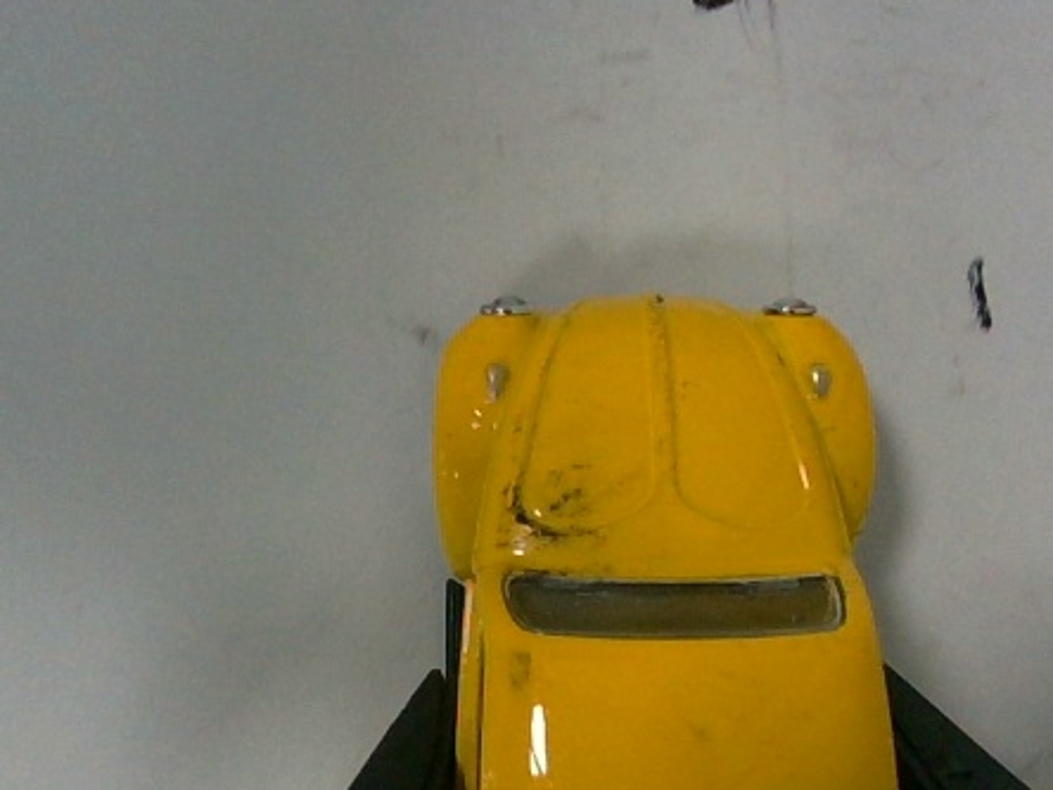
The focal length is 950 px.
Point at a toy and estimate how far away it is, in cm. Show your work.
Pixel: (655, 447)
Edges: (455, 677), (879, 664)
Span in pixels = sqrt((879 - 455)^2 + (677 - 664)^2) = 424 px
Actual span: about 3.7 cm
Depth = focal length * actual span / span in pixels = 950 * 3.7 / 424 = 8.3 cm
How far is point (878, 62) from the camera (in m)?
0.14
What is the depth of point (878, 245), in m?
0.13
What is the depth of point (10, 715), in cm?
11.3
